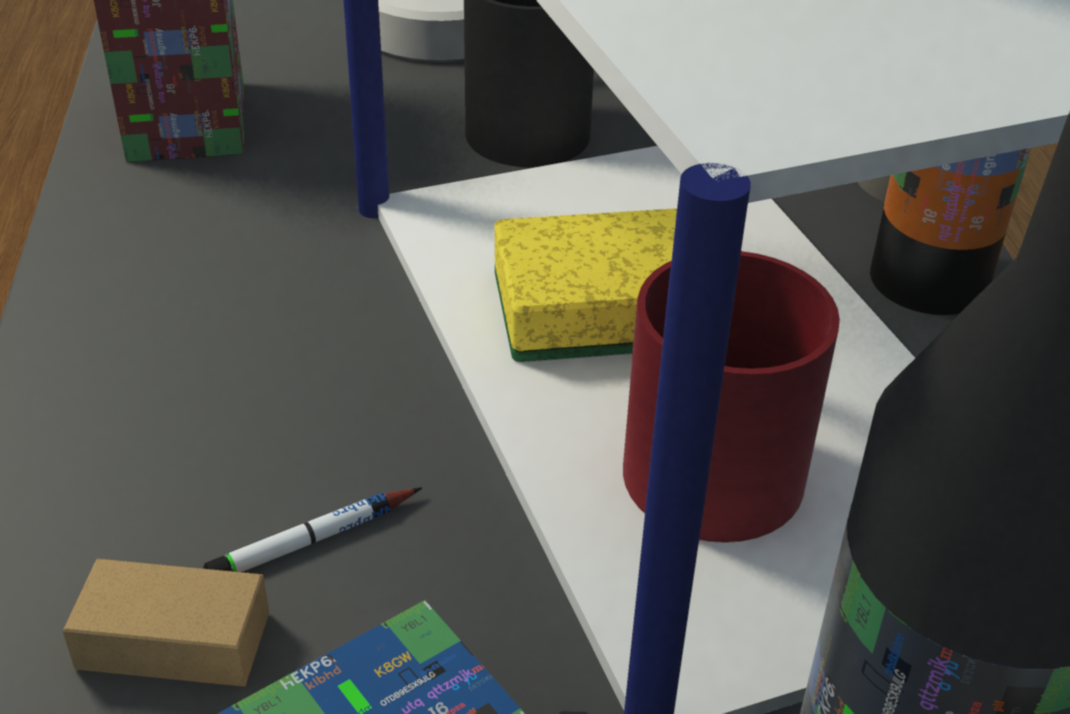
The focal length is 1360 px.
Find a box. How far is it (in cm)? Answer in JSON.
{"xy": [168, 622], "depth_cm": 48.8}
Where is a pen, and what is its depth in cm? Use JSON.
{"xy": [309, 532], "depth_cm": 54.4}
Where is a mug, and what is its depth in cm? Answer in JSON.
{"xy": [751, 400], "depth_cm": 49.5}
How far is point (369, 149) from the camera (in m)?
0.702
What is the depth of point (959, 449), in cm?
30.5
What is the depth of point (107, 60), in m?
0.726
